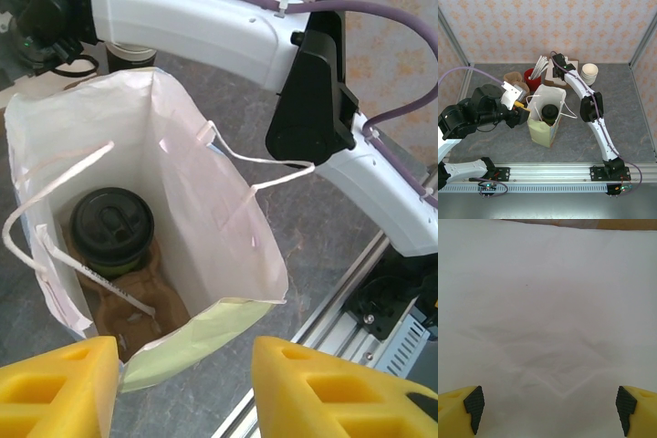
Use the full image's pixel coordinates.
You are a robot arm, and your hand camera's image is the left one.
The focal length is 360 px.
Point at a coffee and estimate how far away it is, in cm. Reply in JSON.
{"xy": [111, 228], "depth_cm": 36.6}
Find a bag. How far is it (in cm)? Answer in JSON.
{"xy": [207, 219], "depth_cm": 30.3}
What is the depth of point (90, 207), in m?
0.372
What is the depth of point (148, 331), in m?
0.440
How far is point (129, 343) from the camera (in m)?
0.431
